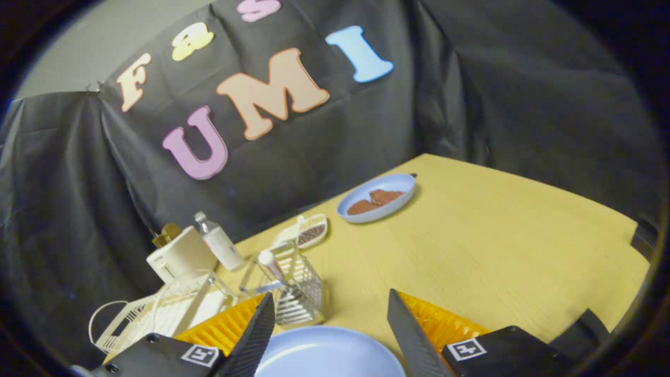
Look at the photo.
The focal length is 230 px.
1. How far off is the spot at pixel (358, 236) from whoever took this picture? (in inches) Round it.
17in
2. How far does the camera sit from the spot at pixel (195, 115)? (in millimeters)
814mm
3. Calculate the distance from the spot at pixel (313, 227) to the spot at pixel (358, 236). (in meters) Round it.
0.15m
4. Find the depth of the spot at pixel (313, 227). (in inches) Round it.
22in
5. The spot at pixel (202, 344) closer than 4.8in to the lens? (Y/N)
Y
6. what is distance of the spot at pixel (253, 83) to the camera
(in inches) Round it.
31in
